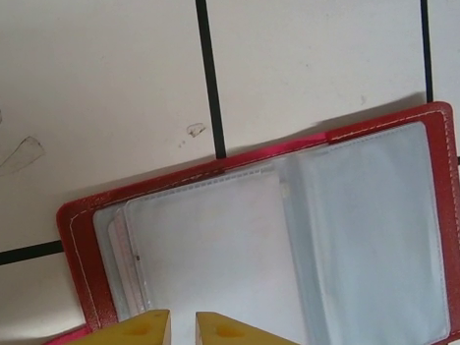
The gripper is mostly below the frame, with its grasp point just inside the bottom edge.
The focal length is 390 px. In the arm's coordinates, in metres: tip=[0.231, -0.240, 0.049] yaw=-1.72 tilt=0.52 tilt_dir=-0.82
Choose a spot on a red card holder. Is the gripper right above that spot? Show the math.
Red card holder: at (76, 224)
Going straight down, the gripper lands at: (142, 282)
Gap right in the image ≈ -0.021 m
Gap up in the image ≈ 0.021 m
Image right, in the arm's axes = (cos(yaw), sin(yaw)) = (cos(-1.72), sin(-1.72)) = (-0.149, -0.989)
Image up, in the arm's axes = (-sin(yaw), cos(yaw)) = (0.989, -0.149)
Move = gap right × image right + gap up × image up = -0.021 × (-0.149, -0.989) + 0.021 × (0.989, -0.149) = (0.024, 0.018) m
New position = tip + move = (0.231, -0.240) + (0.024, 0.018) = (0.255, -0.222) m
Distance to move = √(0.024² + 0.018²) = 0.030 m
Lined up (within 0.02 m)? 0.030 ≥ 0.02, so no
